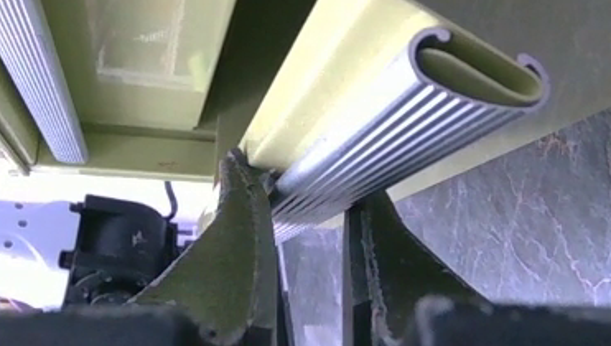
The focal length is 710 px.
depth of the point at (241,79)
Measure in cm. approximately 28.7 centimeters
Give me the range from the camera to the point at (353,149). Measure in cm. approximately 9.4 centimeters
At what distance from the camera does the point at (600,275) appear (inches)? approximately 6.2 inches
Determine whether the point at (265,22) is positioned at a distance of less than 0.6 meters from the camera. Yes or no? yes
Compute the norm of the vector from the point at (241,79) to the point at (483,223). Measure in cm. approximately 11.9 centimeters
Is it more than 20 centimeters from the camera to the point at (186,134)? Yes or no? yes
